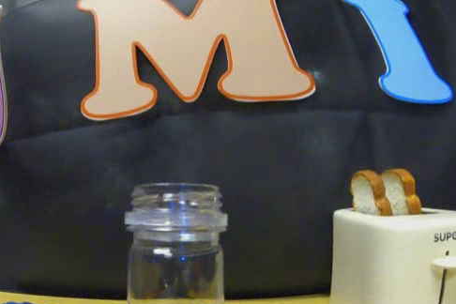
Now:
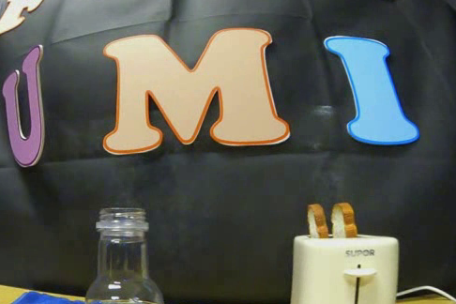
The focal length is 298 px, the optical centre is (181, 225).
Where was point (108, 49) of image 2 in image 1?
[82, 2]
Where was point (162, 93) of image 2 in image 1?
[153, 44]
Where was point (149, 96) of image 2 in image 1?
[137, 47]
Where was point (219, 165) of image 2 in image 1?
[231, 127]
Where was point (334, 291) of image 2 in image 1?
[416, 286]
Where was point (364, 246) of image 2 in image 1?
[449, 226]
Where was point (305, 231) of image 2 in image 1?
[347, 203]
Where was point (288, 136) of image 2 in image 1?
[314, 90]
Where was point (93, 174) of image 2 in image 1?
[72, 148]
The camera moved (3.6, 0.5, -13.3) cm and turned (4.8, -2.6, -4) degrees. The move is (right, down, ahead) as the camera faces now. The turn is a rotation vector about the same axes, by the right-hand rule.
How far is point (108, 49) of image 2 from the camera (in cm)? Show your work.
In image 1: (82, 2)
Lens distortion: too large to triangulate
Depth ≈ 62.7 cm
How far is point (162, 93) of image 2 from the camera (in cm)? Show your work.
In image 1: (153, 44)
Lens distortion: too large to triangulate
Depth ≈ 60.2 cm
